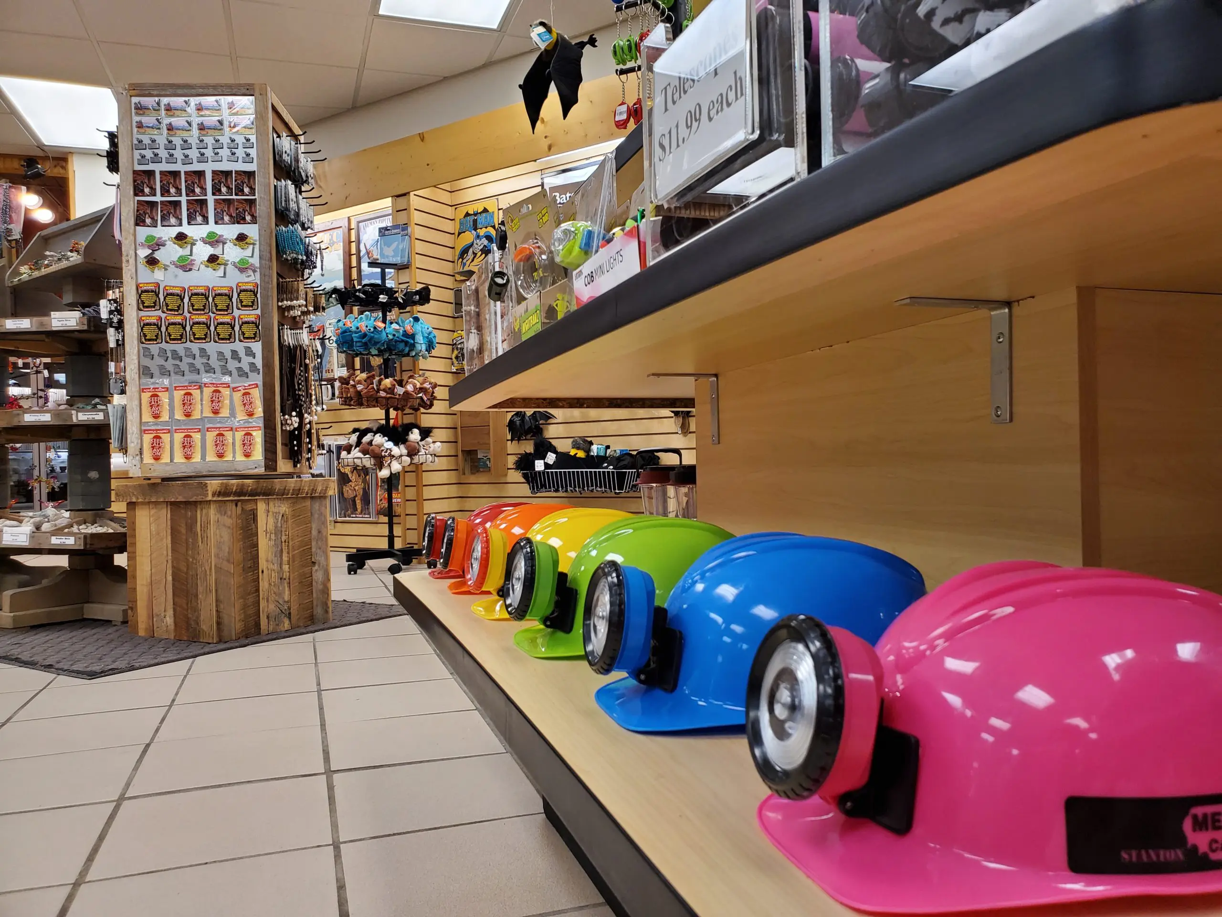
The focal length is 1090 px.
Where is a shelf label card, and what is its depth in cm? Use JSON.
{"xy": [607, 268], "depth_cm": 158.8}
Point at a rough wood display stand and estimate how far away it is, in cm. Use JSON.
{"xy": [227, 557], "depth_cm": 390.1}
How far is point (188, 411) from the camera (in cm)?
416.8
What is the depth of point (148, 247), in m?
4.18
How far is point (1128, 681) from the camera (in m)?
0.90
